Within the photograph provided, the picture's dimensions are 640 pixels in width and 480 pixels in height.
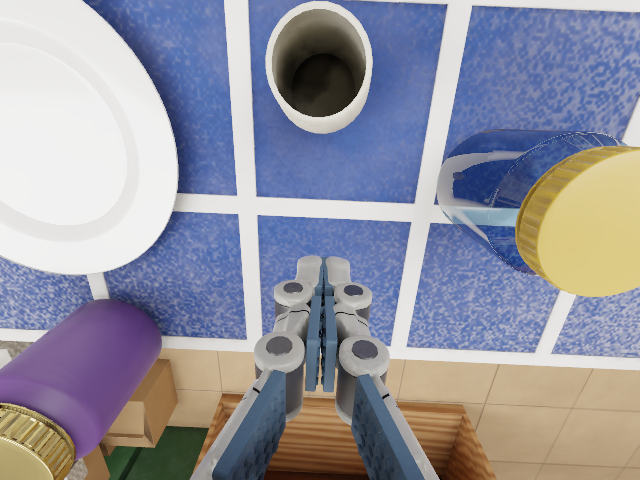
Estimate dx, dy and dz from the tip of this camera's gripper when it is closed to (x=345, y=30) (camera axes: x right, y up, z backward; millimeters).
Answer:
(9, 111, 13)

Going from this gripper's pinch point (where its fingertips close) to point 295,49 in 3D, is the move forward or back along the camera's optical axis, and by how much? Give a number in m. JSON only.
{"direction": "forward", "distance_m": 0.034}

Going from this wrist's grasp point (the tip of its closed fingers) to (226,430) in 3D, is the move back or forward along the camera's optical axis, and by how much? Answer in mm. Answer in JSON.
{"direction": "back", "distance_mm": 71}

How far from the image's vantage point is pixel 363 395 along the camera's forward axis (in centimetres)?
7.9

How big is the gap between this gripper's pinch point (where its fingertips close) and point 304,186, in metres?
0.132

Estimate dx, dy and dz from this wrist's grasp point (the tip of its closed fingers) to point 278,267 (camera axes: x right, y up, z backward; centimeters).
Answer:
(-3.9, -0.1, -14.2)

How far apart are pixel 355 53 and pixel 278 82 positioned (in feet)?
0.149

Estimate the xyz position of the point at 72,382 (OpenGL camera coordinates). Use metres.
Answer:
(-0.175, -0.101, -0.215)

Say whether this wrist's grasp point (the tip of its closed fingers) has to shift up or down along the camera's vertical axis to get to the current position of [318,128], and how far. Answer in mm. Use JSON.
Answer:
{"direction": "up", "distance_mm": 74}

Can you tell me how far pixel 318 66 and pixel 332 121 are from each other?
5.17 inches

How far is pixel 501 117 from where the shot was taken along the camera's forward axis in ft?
0.743

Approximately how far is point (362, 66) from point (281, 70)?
4.5cm

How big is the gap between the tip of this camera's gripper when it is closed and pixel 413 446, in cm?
7.8

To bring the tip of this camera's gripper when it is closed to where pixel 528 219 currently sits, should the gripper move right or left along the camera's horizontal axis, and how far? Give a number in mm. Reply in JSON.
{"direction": "right", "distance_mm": 96}

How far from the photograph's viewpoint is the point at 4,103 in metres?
0.224

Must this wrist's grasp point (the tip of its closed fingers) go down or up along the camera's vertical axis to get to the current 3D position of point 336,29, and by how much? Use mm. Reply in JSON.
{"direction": "up", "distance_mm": 120}

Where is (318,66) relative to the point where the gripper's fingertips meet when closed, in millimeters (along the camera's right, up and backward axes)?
(-2, 146, -76)

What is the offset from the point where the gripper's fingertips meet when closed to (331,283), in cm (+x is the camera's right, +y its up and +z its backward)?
(0.4, 0.7, 1.3)

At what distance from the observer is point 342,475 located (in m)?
1.519

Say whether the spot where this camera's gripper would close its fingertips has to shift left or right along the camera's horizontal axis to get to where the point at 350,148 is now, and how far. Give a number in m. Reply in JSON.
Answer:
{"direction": "right", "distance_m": 0.023}
